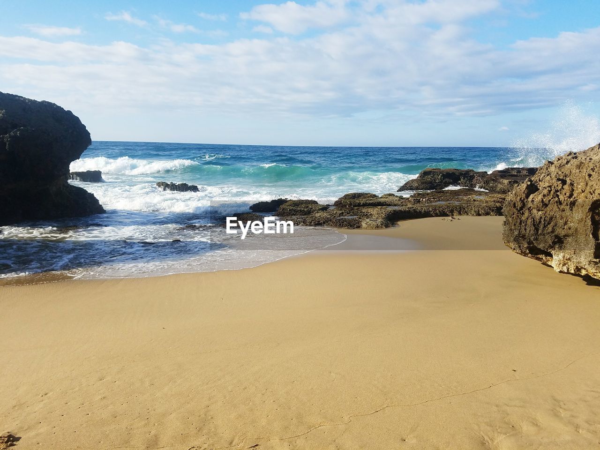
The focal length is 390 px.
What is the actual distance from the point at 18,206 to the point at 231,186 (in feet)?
38.9

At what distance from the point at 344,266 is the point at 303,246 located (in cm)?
204

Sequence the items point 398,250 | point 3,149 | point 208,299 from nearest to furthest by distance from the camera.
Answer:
point 208,299 < point 398,250 < point 3,149

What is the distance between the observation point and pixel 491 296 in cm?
485

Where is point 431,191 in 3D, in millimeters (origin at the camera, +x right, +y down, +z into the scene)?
(5472, -1390, 15969)

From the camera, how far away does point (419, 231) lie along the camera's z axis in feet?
31.3

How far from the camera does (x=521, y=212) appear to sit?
5.64 m

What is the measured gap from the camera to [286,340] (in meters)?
3.81

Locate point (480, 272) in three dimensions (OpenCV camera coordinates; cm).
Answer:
(276, 72, 589)

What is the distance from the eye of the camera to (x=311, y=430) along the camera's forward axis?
2.52m

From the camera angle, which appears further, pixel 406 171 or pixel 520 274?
pixel 406 171

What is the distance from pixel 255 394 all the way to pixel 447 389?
1.45 meters

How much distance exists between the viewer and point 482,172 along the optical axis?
1997 centimetres

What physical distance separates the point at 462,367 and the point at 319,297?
217cm

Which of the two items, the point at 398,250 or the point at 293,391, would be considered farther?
the point at 398,250

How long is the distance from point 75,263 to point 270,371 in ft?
18.0

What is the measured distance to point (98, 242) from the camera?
28.7ft

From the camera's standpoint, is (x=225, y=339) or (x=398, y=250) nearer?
(x=225, y=339)

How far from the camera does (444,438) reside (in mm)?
2414

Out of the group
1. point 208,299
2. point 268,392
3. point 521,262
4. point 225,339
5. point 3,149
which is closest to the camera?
point 268,392

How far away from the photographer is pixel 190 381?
3.12m

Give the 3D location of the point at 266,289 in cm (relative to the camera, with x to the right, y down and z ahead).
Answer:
(-47, 92, 548)

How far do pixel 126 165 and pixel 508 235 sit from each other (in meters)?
30.7
